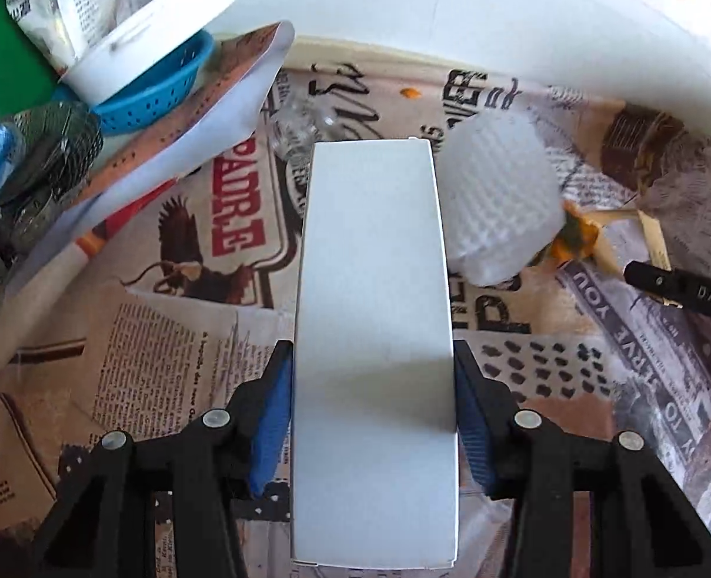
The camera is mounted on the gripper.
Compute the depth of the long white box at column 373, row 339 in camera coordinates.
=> 0.109m.
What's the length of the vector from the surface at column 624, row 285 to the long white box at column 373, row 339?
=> 0.259m.
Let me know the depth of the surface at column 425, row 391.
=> 0.103m.
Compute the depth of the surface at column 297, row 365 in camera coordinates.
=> 0.109m.
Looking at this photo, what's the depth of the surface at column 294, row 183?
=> 0.260m.
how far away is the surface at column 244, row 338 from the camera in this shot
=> 0.199m.
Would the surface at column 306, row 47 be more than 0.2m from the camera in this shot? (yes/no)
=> Yes.
